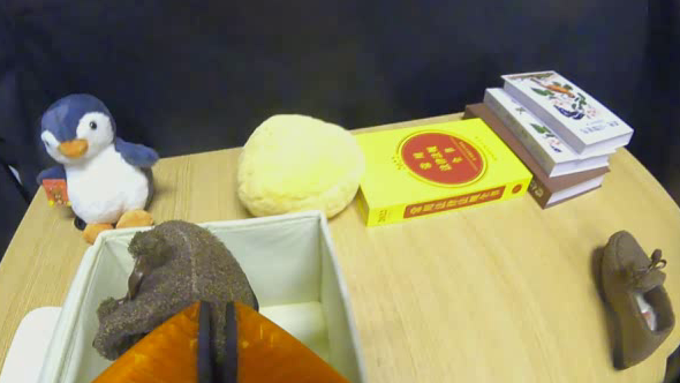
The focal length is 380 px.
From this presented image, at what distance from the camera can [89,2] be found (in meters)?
0.46

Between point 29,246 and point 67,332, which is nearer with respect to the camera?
point 67,332

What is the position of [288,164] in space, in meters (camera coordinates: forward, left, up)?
(0.421, 0.057, 0.035)

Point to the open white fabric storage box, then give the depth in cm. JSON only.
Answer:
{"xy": [339, 288], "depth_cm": 24.6}

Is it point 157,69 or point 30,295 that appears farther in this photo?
point 157,69

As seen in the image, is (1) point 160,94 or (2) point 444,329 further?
(1) point 160,94

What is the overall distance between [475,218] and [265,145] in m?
0.31

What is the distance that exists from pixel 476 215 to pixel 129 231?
0.44 meters

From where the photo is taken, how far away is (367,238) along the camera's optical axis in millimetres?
479

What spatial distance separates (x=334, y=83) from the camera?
2.195 feet

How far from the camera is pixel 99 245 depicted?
0.26 meters

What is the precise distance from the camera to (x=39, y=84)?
0.55m

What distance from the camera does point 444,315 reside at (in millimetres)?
388

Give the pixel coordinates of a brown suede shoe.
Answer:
(632, 312)

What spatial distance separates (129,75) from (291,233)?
1.692ft

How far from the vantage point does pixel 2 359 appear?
259 millimetres

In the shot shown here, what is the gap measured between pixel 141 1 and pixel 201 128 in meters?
0.30

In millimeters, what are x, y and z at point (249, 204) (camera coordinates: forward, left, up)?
(451, 109, -19)

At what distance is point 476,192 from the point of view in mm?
502
